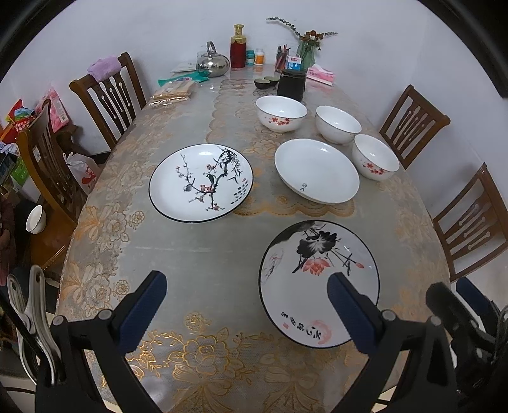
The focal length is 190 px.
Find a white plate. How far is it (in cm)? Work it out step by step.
Position in the image: (200, 182)
Endpoints: (148, 193), (252, 172)
Size in pixels = √((252 - 148)² + (193 - 172)²) = 106 px
Physical size ≈ 17.8 cm
Distance from the camera = focal length · physical size / size in pixels = 190 · 17.8 / 106 = 31.9 cm
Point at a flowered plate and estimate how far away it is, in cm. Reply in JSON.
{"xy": [298, 261], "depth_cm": 26.4}
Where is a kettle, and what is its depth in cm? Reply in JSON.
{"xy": [212, 65], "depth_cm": 63.0}
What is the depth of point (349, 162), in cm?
36.0
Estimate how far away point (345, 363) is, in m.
0.190
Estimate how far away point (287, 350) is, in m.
0.206
